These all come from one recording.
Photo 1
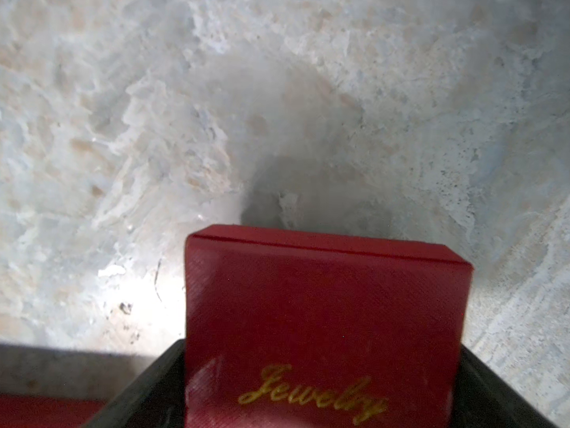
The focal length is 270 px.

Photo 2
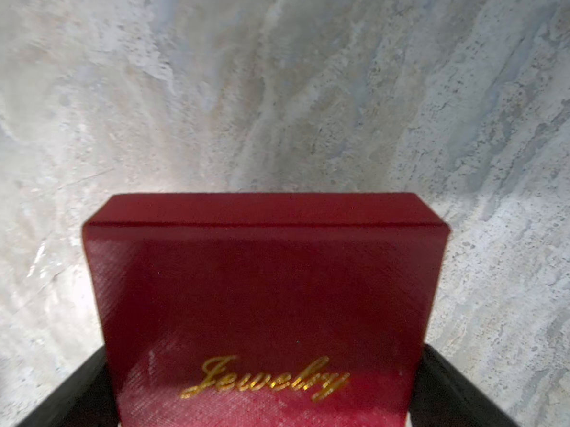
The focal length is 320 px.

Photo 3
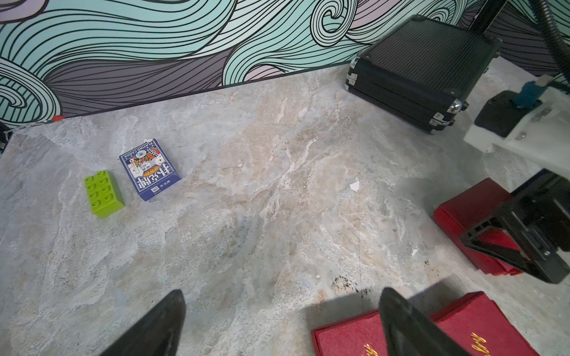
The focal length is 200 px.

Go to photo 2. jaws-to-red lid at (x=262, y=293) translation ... Right 0.0 cm, then up 3.6 cm, then back 1.0 cm.
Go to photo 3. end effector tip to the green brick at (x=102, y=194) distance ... 32.3 cm.
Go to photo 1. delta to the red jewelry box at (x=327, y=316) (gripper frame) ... Right 0.4 cm, then up 2.7 cm, then back 0.8 cm.
